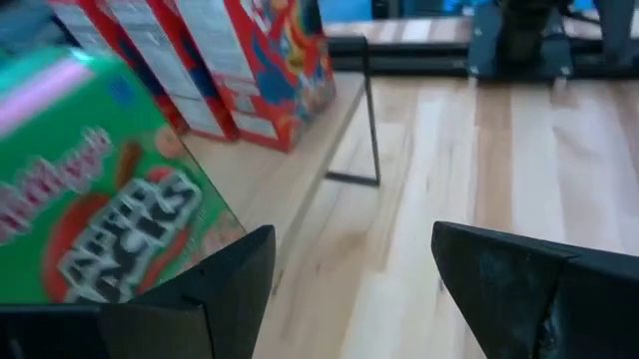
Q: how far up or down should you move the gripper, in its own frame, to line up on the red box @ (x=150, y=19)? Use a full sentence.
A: For the arm to point straight at the red box @ (x=150, y=19), its up/down shift in the gripper's own frame is 7.9 cm up.
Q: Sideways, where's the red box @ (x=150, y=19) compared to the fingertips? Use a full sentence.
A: The side offset from the fingertips to the red box @ (x=150, y=19) works out to 10.3 cm left.
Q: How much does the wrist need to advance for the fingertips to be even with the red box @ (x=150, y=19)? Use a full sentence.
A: The axial distance from the jaws to the red box @ (x=150, y=19) is 9.4 cm.
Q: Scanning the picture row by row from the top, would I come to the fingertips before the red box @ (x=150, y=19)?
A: No.
